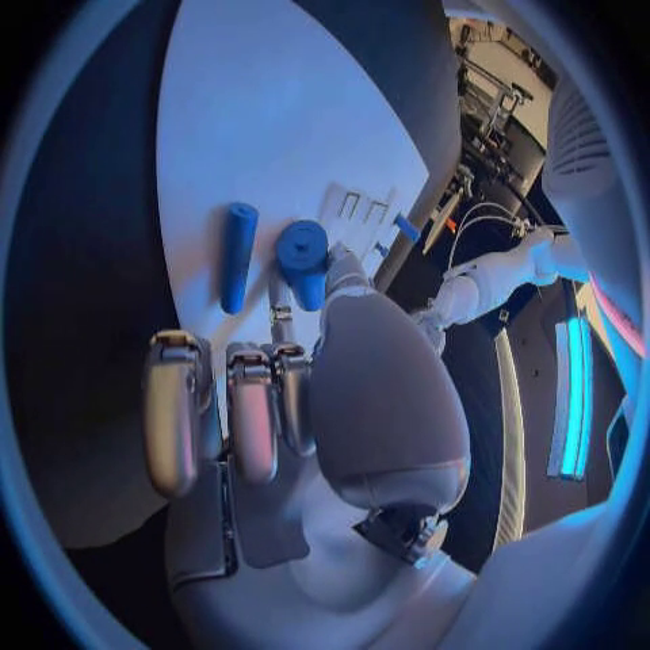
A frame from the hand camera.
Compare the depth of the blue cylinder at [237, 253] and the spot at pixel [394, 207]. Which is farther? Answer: spot at pixel [394, 207]
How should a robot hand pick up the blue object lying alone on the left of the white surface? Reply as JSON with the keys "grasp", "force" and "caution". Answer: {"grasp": "pinch across its narrow sides near the middle", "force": "gentle but firm", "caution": "keep it from rolling away"}
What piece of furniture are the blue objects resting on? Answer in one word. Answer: Table
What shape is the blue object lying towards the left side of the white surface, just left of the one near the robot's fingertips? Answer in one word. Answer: Cylinder
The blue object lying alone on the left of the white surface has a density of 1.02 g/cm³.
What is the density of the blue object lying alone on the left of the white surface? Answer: Its density is 1.02 g/cm³.
